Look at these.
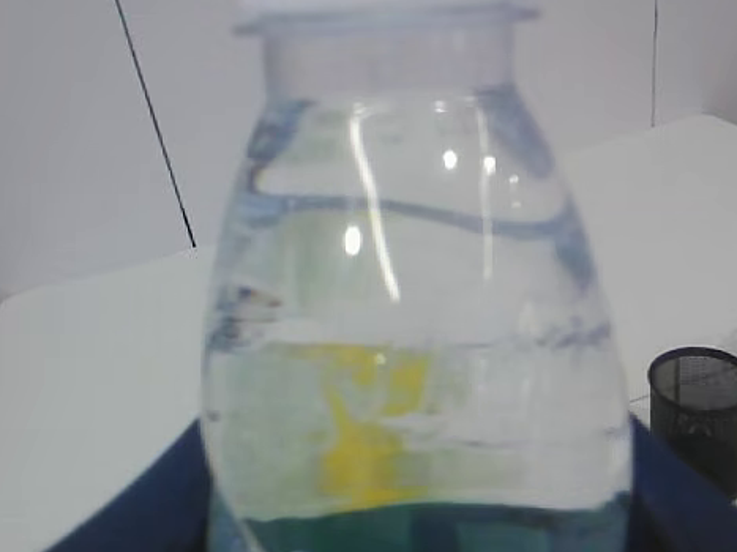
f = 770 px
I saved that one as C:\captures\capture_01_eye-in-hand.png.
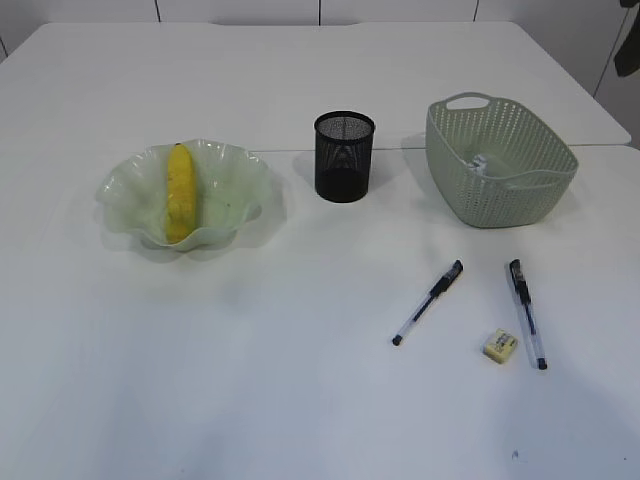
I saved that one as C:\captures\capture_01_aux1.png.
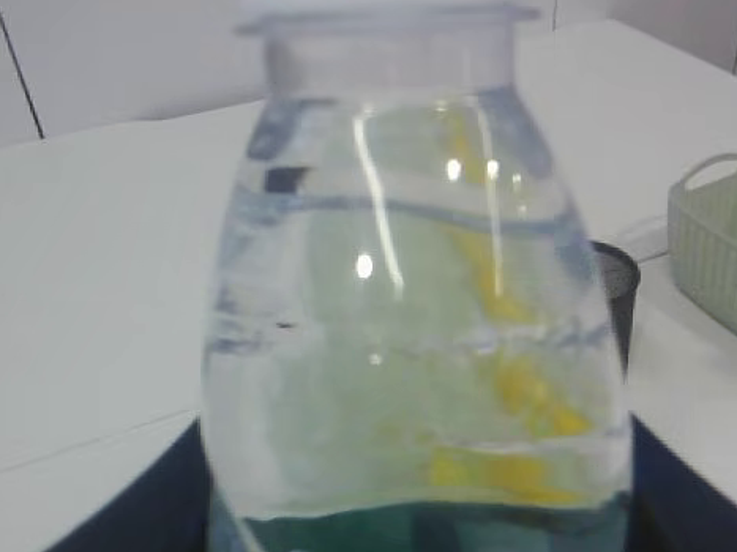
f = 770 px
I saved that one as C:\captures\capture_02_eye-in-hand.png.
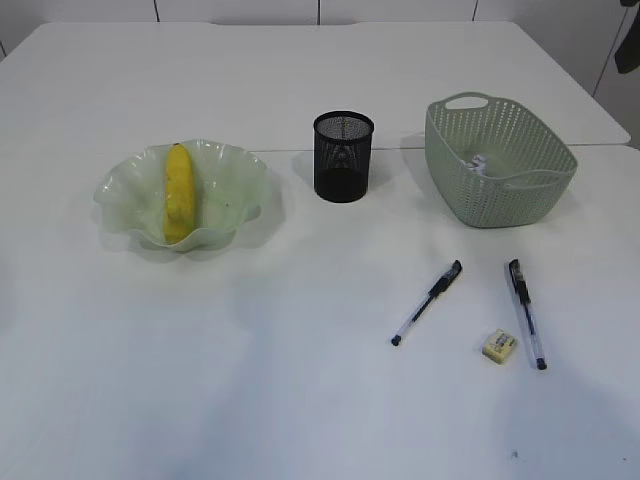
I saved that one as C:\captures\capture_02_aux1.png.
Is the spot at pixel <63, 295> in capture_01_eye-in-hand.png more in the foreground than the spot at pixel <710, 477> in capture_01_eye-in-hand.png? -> Nope.
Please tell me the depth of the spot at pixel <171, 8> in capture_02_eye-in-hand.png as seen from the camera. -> Roughly 1008 mm.
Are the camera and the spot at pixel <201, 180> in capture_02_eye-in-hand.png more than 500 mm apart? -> Yep.
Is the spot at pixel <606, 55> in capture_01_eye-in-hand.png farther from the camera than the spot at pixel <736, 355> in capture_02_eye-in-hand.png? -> Yep.
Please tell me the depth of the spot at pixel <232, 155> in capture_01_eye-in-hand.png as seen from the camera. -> Roughly 1126 mm.
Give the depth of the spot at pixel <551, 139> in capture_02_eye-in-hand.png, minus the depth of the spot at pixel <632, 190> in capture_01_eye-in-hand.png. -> -180 mm.
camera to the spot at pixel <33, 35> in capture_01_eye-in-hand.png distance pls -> Roughly 978 mm.
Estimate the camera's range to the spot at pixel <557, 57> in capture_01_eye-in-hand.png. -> Roughly 1154 mm.
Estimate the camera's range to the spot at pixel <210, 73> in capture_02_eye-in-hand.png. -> Roughly 1068 mm.
